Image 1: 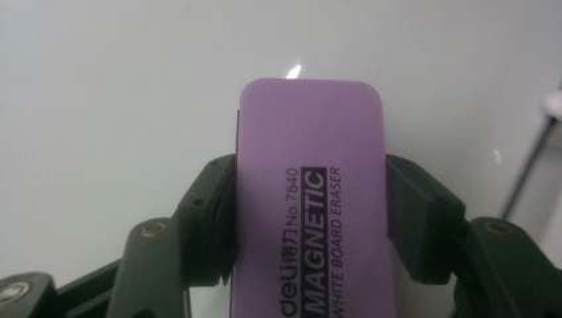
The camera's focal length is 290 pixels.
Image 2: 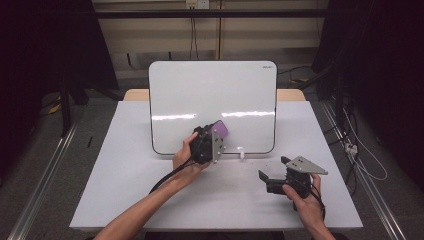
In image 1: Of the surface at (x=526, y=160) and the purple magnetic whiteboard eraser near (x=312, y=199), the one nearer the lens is the purple magnetic whiteboard eraser near (x=312, y=199).
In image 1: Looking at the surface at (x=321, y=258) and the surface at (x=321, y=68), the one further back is the surface at (x=321, y=68).
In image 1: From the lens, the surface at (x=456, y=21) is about 5.3 inches away.
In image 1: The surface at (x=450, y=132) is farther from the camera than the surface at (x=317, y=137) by 1.3 inches.
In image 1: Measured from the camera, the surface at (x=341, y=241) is 3.3 inches away.
